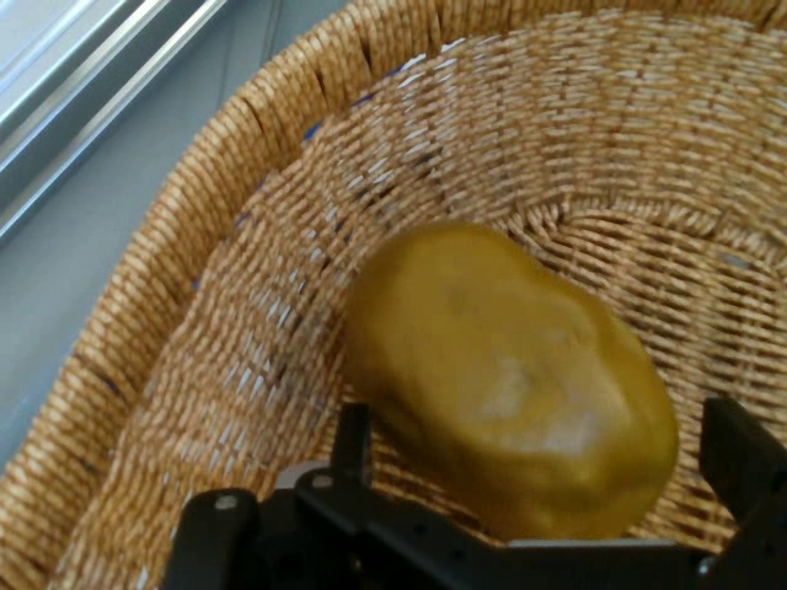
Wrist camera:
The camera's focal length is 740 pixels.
Q1. is a 4.2 centimeters opening between the fingers wide enough for the potato?
A1. no

Q2. To get to the potato in this view, which way must the basket located at [223, 307] slide, left or right?
A2. right

